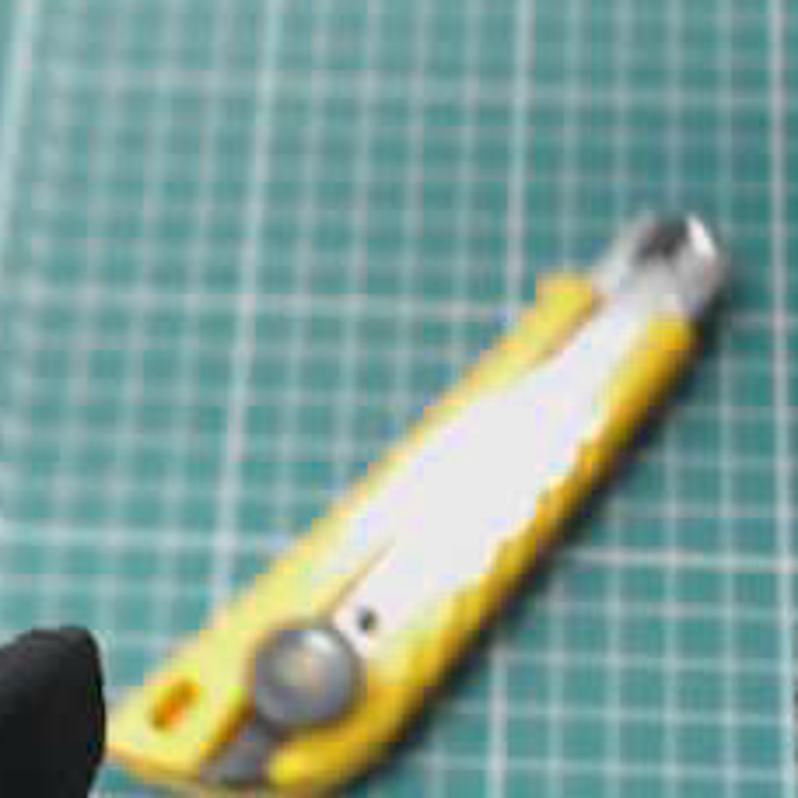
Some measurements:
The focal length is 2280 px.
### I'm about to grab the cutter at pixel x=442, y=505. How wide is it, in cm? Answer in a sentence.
To grasp the cutter at pixel x=442, y=505, the gripper must open about 3.2 cm.

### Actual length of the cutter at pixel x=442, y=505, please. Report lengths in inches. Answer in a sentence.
Measured along its longest side, the cutter at pixel x=442, y=505 is about 5.3 in.

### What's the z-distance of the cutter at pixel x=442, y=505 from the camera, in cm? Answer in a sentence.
The camera is separated from the cutter at pixel x=442, y=505 by 38.1 cm.

